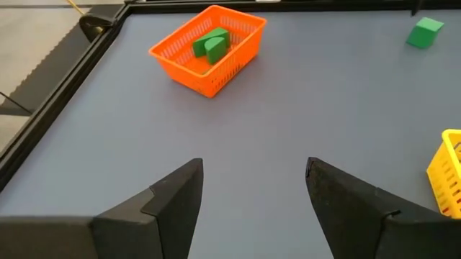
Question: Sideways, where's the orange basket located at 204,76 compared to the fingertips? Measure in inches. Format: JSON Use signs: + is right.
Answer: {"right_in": -1.9}

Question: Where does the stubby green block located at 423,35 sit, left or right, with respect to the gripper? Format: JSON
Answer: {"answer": "right"}

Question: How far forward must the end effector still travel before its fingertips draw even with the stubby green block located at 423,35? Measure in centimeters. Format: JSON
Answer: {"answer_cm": 28.9}

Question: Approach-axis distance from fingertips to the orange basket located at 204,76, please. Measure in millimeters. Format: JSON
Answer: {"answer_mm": 208}

